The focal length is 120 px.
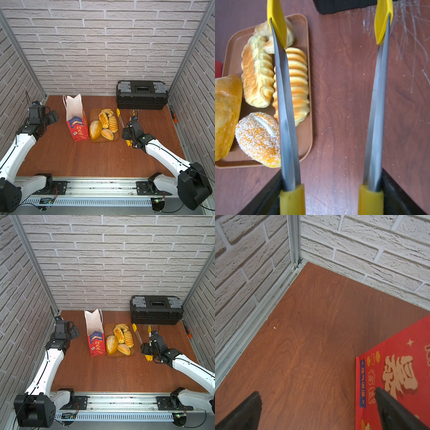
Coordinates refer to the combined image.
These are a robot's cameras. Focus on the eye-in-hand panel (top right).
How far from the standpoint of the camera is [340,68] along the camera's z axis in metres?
0.236

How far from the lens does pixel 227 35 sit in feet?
1.158

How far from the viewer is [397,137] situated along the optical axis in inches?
7.19

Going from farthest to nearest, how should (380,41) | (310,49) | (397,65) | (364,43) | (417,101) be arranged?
1. (310,49)
2. (364,43)
3. (397,65)
4. (417,101)
5. (380,41)

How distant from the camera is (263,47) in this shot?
242 mm

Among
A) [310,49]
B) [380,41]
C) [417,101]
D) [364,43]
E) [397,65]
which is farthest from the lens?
[310,49]

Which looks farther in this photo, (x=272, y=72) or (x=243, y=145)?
(x=272, y=72)

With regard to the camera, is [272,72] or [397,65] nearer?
[397,65]

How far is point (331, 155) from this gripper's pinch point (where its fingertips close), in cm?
11.3

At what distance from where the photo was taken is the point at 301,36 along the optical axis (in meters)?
0.278

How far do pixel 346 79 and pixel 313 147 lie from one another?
0.434ft

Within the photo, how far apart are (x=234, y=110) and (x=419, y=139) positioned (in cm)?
30.3

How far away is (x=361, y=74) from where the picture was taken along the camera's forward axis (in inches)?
8.72

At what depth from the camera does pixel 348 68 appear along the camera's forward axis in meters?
0.232

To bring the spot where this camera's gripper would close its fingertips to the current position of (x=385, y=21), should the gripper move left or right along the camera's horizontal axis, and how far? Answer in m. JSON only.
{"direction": "right", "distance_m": 0.028}

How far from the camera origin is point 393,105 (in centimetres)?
19.4

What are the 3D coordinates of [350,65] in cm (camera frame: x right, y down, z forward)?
(5.5, -7.7, 23.1)

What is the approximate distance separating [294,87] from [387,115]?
162 mm

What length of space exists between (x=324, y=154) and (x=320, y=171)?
0.088 ft

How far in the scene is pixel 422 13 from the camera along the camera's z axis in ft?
0.697

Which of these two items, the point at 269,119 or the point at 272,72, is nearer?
the point at 269,119

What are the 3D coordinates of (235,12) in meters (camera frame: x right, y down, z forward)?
(-0.250, -0.258, 0.369)

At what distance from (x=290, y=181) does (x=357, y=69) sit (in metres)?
0.209

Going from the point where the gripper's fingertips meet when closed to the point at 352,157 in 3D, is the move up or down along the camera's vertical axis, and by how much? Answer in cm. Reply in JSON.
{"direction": "down", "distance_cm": 2.7}

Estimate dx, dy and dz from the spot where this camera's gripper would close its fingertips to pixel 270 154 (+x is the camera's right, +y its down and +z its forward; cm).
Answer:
(-8.5, 1.5, 9.2)

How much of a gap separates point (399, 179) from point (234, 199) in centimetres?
29.1

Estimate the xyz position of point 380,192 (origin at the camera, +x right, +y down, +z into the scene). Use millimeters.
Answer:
(30, 42, 62)
